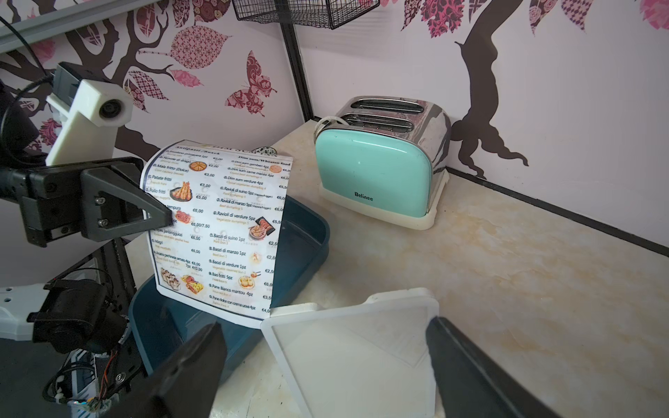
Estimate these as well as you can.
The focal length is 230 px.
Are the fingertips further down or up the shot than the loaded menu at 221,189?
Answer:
Down.
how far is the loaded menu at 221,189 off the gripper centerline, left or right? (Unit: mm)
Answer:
Left: 104 mm.
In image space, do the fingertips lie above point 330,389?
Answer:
Yes.
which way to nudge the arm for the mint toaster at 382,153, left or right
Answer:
Right.
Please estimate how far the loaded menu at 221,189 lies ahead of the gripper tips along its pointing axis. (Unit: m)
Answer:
About 0.146 m.
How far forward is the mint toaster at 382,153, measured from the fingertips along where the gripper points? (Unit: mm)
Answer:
About 348 mm.
